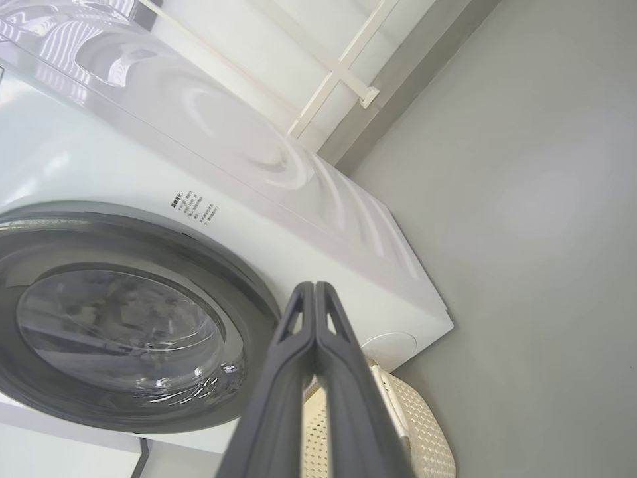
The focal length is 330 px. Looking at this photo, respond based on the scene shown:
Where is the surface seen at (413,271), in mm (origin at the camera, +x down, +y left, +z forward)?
(57, -165, 579)

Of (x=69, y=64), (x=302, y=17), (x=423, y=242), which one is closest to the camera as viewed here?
(x=69, y=64)

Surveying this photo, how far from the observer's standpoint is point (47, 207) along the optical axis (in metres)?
0.32

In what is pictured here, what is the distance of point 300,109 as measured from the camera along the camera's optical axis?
3.649 ft

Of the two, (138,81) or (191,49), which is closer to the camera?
(138,81)

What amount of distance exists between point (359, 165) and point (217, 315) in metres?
0.84

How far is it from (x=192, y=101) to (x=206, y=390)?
1.494ft

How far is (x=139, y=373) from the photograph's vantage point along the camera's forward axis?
1.763 feet

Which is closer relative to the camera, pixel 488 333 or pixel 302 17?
pixel 488 333

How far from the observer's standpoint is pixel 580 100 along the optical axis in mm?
567

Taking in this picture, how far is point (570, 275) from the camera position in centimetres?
45.2

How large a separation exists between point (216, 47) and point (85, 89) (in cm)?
80.9

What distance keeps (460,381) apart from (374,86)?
0.97 meters

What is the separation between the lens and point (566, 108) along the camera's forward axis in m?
0.58

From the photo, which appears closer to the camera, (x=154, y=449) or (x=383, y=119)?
(x=383, y=119)

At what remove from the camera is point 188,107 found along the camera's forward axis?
17.38 inches

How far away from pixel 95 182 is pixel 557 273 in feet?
1.95

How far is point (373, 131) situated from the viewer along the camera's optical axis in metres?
1.07

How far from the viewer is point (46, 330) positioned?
443 millimetres

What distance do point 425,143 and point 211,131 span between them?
2.130ft

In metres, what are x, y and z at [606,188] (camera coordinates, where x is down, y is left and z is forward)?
(-0.072, -0.408, 0.466)

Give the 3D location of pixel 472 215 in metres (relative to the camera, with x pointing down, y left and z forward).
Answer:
(-0.046, -0.300, 0.648)

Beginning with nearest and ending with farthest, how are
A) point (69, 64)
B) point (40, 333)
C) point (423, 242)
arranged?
point (69, 64)
point (40, 333)
point (423, 242)
